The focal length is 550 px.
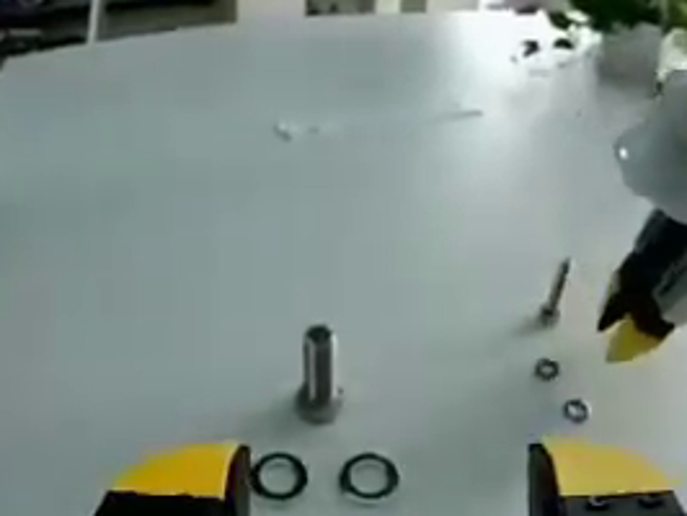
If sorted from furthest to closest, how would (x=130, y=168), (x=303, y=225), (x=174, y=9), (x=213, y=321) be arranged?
(x=174, y=9) > (x=130, y=168) > (x=303, y=225) > (x=213, y=321)

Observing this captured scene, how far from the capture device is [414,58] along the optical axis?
0.961 meters

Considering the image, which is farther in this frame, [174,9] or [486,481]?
[174,9]

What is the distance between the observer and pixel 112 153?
626 mm

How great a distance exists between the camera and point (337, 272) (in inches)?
18.31

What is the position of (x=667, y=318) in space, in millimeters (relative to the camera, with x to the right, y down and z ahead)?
(200, 42, 298)

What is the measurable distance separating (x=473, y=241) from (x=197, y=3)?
16.226 ft

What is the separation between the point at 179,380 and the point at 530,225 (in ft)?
1.197

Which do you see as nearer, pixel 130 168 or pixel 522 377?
pixel 522 377

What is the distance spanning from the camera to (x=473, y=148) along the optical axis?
664 millimetres

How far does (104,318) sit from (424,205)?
328 millimetres

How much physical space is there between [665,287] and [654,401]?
0.107 metres

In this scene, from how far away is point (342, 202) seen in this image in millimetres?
554

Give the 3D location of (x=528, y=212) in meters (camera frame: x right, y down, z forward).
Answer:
(0.192, -0.045, 0.548)

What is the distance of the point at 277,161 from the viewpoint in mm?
620

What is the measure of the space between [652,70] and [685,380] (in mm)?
831

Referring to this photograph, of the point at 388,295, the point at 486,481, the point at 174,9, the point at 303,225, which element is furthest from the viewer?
the point at 174,9

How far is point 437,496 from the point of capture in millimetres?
301

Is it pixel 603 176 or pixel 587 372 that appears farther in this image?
pixel 603 176

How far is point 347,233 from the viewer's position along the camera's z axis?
0.511 metres

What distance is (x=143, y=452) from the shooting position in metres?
0.316

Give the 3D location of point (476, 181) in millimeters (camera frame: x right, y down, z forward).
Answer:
(149, -84, 599)

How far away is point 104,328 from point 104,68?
68.2 cm
